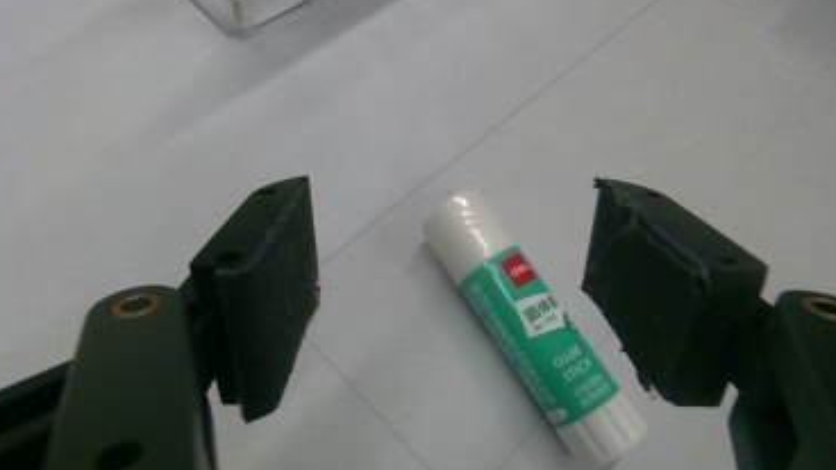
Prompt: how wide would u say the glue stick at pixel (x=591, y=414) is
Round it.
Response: 2 cm.

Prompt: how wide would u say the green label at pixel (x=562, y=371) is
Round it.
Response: 2 cm.

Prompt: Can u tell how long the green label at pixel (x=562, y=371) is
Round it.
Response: 6 cm.

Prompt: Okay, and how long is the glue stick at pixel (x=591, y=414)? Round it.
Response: 10 cm.

